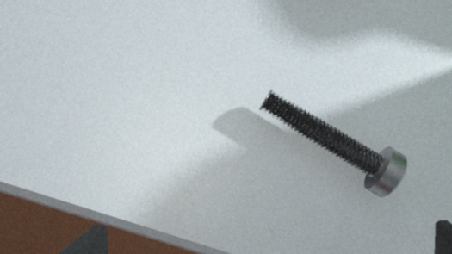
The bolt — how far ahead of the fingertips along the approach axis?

0.018 m

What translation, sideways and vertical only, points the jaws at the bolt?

0.028 m to the right, then 0.018 m up

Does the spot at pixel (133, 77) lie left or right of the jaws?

Left

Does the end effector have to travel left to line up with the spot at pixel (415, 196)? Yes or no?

No

